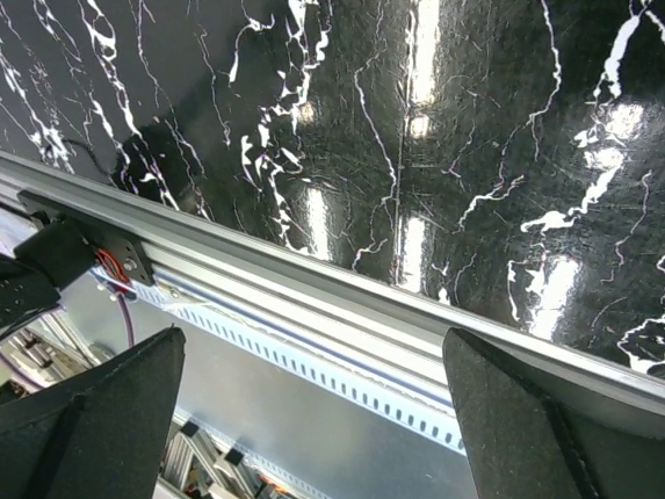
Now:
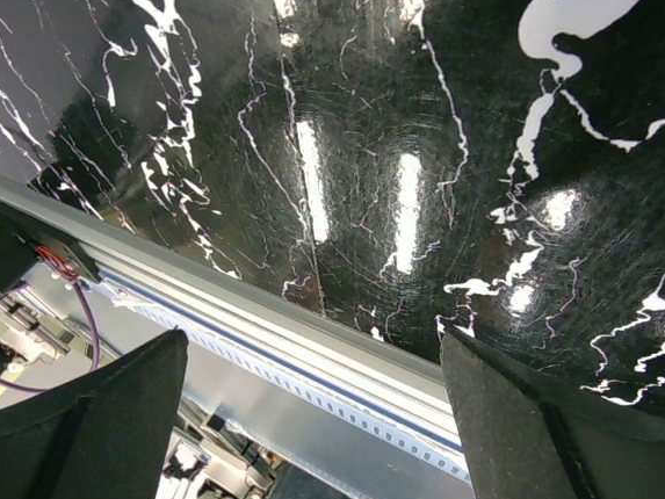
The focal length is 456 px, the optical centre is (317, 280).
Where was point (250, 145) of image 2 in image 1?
[359, 103]
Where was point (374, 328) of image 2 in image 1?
[442, 290]
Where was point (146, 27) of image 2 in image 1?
[290, 0]
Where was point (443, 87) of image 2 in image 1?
[547, 22]
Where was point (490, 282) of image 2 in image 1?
[566, 212]
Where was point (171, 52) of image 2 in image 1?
[306, 21]
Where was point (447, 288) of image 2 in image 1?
[524, 227]
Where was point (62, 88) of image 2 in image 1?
[185, 71]
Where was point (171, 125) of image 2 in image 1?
[285, 93]
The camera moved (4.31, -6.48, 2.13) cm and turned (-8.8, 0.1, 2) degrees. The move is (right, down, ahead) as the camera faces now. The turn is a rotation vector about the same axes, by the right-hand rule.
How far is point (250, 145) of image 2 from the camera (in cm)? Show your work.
Match in image 1: (359, 103)
Lens distortion: small
Without the rotation = (359, 103) rotated by (8.8, -0.1, -2) degrees = (353, 15)
Parallax in y = 15 − 145 = -130 px
Pixels from centre = 15 − 280 = -265 px
Depth = (focal length × move down − pixels from centre × move ahead) ÷ parallax = (456 × (-6.48) − (-265) × 2.13) ÷ (-130) = (-2954.88 − (-564.45)) ÷ (-130) = -2390.43 ÷ (-130) = 18.4 cm
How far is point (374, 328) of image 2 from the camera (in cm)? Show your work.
Match in image 1: (442, 290)
Lens distortion: small
Without the rotation = (442, 290) rotated by (8.8, -0.1, -2) degrees = (441, 215)
Parallax in y = 215 − 328 = -113 px
Pixels from centre = 215 − 280 = -65 px
Depth = (focal length × move down − pixels from centre × move ahead) ÷ parallax = (456 × (-6.48) − (-65) × 2.13) ÷ (-113) = (-2954.88 − (-138.45)) ÷ (-113) = -2816.43 ÷ (-113) = 24.9 cm
